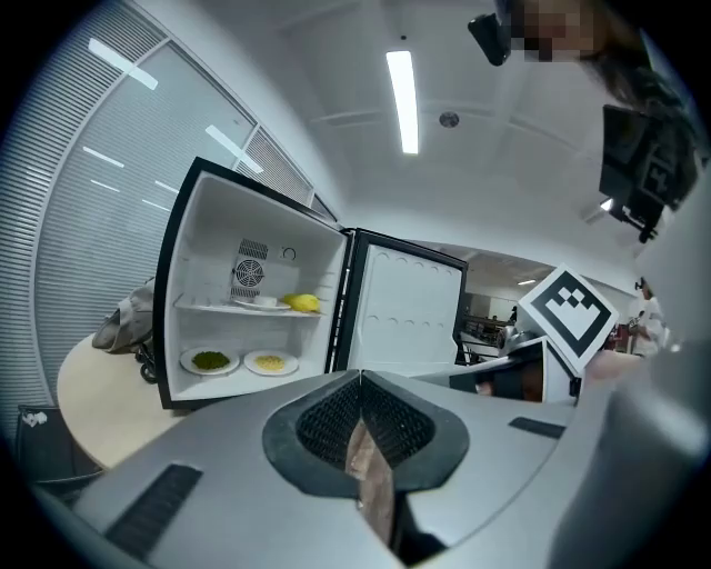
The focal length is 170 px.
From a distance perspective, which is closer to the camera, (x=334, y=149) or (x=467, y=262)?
(x=467, y=262)

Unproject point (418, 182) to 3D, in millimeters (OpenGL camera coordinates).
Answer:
(1091, 1823, -2604)

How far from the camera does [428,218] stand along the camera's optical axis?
254.9 centimetres

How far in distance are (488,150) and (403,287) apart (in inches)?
120.32

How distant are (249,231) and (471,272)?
477.1 centimetres

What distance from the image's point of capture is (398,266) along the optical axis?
0.474 metres

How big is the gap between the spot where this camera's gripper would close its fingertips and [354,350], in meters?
0.345

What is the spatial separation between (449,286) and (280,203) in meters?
0.533

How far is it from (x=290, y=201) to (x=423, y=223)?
2698 millimetres

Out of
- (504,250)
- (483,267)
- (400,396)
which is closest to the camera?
(400,396)

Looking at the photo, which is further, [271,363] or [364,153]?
[364,153]

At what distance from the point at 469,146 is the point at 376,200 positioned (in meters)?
1.798

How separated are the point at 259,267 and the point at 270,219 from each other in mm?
173

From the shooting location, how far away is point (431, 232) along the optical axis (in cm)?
252.7

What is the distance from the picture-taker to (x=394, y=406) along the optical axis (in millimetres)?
72

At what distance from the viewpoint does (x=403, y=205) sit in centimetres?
268.3

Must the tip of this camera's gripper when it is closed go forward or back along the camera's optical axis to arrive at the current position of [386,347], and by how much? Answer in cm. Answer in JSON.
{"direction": "forward", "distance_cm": 34.5}

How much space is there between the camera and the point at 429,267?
0.496 metres

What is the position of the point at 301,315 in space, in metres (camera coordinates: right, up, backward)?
(-0.146, -0.079, -0.429)

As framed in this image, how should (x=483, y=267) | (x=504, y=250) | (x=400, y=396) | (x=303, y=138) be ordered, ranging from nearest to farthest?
(x=400, y=396) → (x=303, y=138) → (x=504, y=250) → (x=483, y=267)

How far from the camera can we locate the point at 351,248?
0.456 meters

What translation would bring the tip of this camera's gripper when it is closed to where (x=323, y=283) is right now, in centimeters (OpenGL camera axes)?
(-10.5, 5.8, -38.0)

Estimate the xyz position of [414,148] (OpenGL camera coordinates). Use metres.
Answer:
(0.689, 1.626, -1.599)

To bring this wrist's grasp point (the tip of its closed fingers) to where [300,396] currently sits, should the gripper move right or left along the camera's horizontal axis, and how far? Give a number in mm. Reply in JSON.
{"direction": "left", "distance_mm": 36}

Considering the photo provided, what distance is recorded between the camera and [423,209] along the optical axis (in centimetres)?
257.3

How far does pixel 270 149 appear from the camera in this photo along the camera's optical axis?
1.305m

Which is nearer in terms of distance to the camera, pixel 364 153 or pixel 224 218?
pixel 224 218
